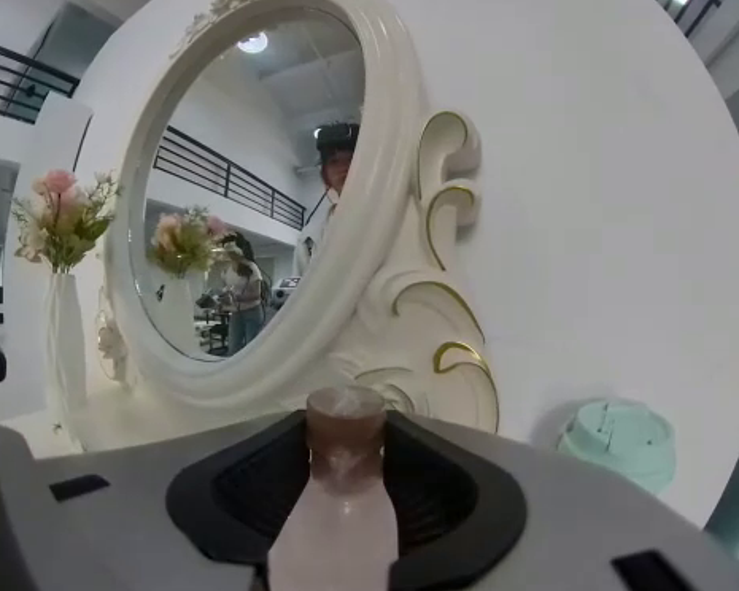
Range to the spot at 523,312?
18.4 cm
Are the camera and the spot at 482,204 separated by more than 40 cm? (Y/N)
N
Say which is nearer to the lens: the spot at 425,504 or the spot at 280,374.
the spot at 425,504
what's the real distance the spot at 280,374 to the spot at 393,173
18.8 cm
